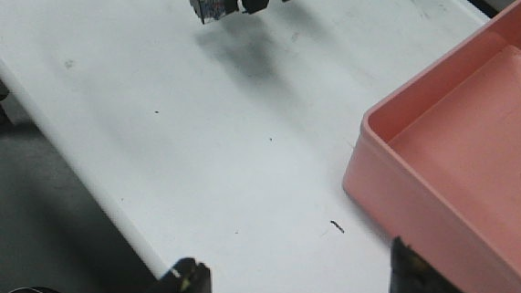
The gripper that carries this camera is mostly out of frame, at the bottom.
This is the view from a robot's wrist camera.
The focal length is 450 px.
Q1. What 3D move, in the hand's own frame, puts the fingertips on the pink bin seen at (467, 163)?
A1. 167mm right, then 81mm down, then 311mm forward

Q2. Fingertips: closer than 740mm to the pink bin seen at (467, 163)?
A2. yes

